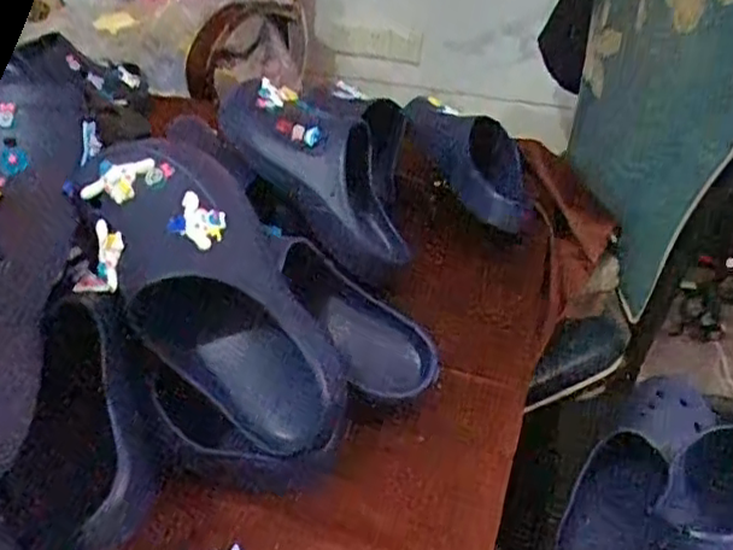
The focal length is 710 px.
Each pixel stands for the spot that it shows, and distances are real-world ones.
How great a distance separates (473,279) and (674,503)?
0.44 metres

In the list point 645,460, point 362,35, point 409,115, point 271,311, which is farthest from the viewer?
point 362,35

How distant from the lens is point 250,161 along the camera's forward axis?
867 millimetres

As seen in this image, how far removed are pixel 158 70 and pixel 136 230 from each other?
1368 millimetres

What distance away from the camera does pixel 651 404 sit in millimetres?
901

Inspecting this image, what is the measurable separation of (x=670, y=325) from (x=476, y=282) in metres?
1.14

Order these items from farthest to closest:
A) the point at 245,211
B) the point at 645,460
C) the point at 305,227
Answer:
1. the point at 305,227
2. the point at 645,460
3. the point at 245,211

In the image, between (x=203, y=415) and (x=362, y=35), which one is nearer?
(x=203, y=415)

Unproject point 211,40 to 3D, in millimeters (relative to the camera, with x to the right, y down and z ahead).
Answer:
(-370, -560, 1692)

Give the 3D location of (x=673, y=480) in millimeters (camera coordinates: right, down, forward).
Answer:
(314, 211, 725)

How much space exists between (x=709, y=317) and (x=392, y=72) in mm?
1524

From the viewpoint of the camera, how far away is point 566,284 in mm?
1029

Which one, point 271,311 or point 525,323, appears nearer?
point 271,311

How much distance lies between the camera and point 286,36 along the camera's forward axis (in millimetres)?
2011

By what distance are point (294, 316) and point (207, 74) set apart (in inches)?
51.23

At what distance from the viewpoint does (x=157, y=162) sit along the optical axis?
1.941 feet

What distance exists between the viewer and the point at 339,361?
0.60 m

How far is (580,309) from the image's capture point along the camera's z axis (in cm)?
107.7

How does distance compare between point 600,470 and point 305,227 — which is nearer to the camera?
point 600,470

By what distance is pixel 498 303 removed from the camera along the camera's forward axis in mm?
1086

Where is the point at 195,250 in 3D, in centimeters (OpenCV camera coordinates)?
(-13.2, -1.9, 55.0)

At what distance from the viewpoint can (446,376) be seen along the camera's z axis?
0.72m

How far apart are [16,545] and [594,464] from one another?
555 millimetres
